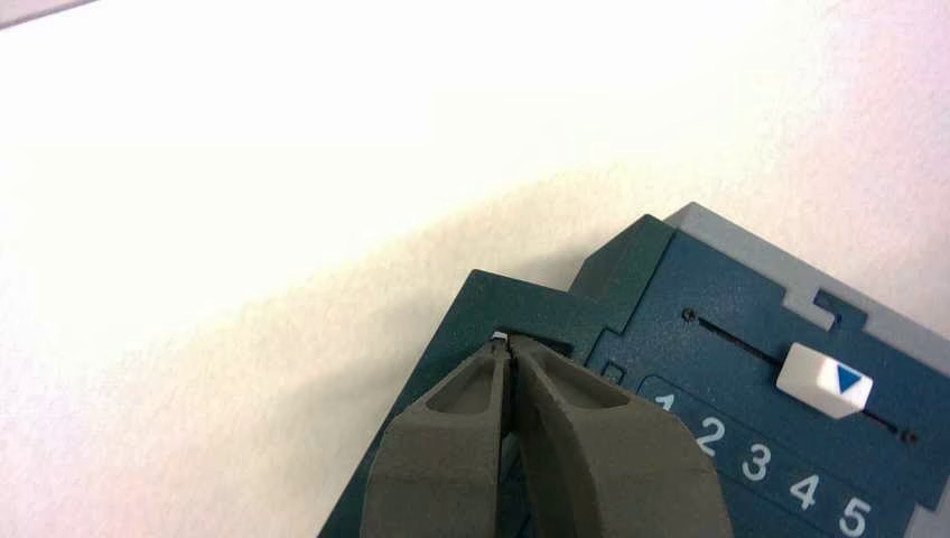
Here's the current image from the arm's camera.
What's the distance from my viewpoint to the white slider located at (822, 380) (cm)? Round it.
13
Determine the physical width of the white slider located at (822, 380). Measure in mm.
14
